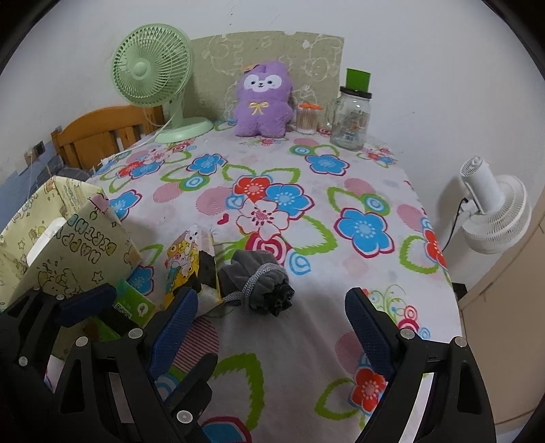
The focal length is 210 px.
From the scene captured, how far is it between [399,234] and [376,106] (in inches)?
16.47

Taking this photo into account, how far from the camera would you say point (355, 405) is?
0.360 feet

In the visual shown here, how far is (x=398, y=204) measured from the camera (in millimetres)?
285

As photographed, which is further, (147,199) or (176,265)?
(147,199)

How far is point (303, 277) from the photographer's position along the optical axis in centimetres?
19.5

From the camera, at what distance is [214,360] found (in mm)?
100

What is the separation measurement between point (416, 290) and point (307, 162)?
10.91 inches

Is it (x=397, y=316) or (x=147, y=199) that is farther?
(x=147, y=199)

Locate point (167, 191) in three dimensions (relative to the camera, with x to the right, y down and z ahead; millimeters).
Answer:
(-161, -65, 293)

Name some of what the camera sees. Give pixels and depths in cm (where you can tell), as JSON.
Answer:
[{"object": "black band", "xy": [208, 269]}, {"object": "bright flower-print cloth", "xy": [306, 177], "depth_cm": 32.2}, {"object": "grey drawstring fabric pouch", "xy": [258, 283], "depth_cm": 14.9}]

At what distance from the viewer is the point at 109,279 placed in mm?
154

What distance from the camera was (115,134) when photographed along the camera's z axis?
2.069 feet

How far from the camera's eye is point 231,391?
0.121 metres

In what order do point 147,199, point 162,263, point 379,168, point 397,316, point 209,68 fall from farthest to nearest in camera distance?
point 209,68
point 379,168
point 147,199
point 162,263
point 397,316

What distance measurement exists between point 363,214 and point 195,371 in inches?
10.29

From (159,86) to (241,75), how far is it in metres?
0.244

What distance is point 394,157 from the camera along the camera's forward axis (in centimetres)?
42.2

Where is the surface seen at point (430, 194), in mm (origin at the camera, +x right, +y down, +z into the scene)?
(552, -135, 563)
